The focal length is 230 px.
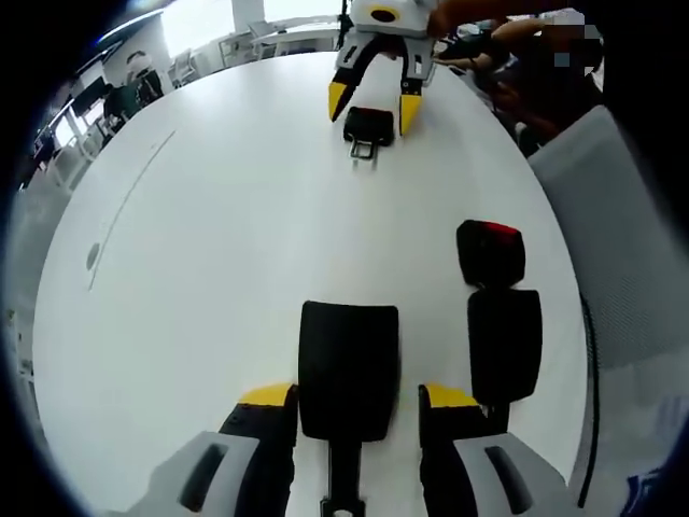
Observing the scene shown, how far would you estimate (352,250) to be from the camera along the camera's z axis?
160 millimetres

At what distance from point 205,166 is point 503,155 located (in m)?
0.370

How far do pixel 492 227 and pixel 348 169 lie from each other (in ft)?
0.432

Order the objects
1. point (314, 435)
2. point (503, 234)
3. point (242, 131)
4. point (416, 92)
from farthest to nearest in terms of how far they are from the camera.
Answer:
point (242, 131) > point (416, 92) > point (503, 234) > point (314, 435)

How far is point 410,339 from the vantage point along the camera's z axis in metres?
0.140

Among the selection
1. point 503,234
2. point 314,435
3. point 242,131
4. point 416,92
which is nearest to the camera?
point 314,435

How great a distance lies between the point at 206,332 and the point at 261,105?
12.39 inches

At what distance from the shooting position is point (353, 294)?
0.149 metres

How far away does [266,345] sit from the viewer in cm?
13.3

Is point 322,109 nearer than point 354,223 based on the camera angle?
No

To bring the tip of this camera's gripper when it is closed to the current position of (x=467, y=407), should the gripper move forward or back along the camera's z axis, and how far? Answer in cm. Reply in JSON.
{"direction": "back", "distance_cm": 3.8}

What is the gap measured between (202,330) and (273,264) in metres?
0.072

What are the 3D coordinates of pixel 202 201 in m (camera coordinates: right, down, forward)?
(-0.144, -0.069, 0.173)

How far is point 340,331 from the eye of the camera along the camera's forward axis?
0.113 meters

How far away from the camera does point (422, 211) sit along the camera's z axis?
177 mm

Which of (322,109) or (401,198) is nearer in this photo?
(401,198)

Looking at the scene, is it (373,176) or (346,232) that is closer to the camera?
(346,232)

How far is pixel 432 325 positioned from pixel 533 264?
0.128 m

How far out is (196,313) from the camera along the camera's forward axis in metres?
0.136

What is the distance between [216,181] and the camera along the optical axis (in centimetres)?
18.2

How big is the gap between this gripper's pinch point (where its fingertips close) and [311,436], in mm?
42

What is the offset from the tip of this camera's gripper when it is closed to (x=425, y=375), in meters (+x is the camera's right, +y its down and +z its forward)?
(0.042, 0.006, 0.016)

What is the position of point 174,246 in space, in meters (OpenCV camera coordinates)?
(-0.160, -0.026, 0.154)

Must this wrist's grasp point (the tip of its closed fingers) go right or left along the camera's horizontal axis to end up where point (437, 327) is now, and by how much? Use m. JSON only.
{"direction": "right", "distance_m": 0.052}

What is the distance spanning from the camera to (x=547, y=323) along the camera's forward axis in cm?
14.8

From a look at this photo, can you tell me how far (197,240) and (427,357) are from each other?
199 mm

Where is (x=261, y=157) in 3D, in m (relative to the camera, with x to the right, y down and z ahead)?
(-0.095, -0.119, 0.195)
